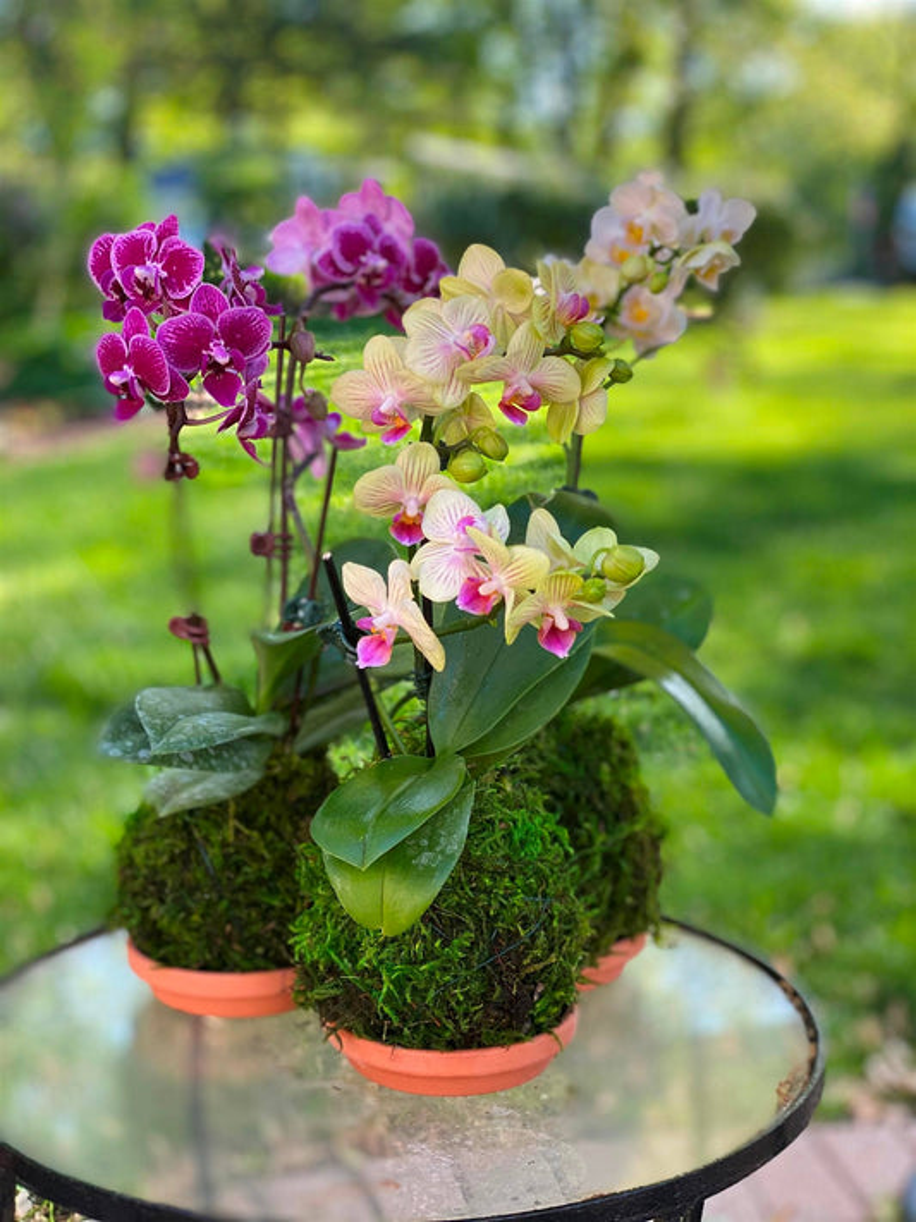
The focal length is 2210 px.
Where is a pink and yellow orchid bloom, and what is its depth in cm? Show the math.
Position in the image: (526, 375)
Edge pixels: (466, 366), (580, 387)
Size in pixels = √((580 − 466)² + (387 − 366)²) = 116 px
True size ≈ 4.9 cm
Distance from the camera = focal length × true size ÷ size in pixels = 2210 × 4.9 ÷ 116 = 93.4 cm
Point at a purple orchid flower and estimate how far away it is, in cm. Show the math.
Position in the image: (219, 342)
Edge pixels: (177, 315), (260, 375)
Size in pixels = √((260 − 177)² + (375 − 315)²) = 102 px
True size ≈ 4.3 cm
Distance from the camera = focal length × true size ÷ size in pixels = 2210 × 4.3 ÷ 102 = 93.2 cm
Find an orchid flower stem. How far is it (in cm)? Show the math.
Position in the image: (284, 480)
Edge pixels: (280, 617), (291, 353)
Size in pixels = √((291 − 280)² + (617 − 353)²) = 264 px
True size ≈ 12.5 cm
Distance from the camera = focal length × true size ÷ size in pixels = 2210 × 12.5 ÷ 264 = 104.6 cm
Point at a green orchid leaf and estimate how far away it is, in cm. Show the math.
Position in the image: (696, 703)
Edge pixels: (616, 619), (775, 800)
Size in pixels = √((775 − 616)² + (800 − 619)²) = 241 px
True size ≈ 11.4 cm
Distance from the camera = focal length × true size ÷ size in pixels = 2210 × 11.4 ÷ 241 = 104.5 cm
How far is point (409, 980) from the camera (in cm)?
95.6
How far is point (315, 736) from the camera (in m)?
1.094
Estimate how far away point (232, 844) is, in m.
1.070
